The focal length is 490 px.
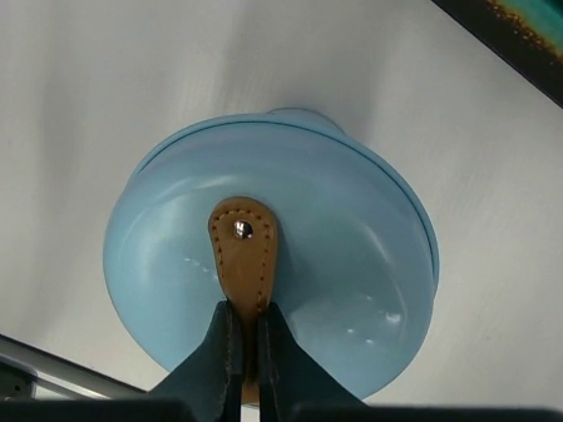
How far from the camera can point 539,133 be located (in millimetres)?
356

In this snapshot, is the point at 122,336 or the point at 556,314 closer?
the point at 556,314

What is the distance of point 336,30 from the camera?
35.9 cm

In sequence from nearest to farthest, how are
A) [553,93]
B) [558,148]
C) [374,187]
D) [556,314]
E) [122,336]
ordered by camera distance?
[374,187] < [553,93] < [558,148] < [556,314] < [122,336]

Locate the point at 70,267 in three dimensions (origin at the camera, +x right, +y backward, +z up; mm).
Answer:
(-194, -441, -52)

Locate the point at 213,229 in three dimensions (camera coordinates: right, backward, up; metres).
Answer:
(-0.018, -0.132, -0.005)

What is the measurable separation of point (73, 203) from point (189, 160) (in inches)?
12.92

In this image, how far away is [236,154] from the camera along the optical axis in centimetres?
13.3

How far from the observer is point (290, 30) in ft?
1.191

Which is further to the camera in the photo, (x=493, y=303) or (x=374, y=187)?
(x=493, y=303)

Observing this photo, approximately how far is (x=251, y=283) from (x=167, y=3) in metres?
0.304

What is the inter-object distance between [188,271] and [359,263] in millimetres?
50

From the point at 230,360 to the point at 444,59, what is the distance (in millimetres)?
316

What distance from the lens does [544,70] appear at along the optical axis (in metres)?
0.328

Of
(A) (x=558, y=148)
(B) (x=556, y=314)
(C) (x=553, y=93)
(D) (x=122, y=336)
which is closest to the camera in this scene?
(C) (x=553, y=93)

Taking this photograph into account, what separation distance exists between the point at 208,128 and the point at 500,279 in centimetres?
32.0

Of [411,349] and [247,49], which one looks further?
[247,49]

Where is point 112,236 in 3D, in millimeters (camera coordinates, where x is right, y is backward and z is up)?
(-52, -148, -8)

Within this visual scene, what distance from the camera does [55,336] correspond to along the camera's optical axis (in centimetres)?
46.3

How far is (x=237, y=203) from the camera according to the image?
0.131 meters

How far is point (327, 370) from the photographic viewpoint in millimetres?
152

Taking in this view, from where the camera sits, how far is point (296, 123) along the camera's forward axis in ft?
0.460

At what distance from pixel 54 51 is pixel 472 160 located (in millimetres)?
334
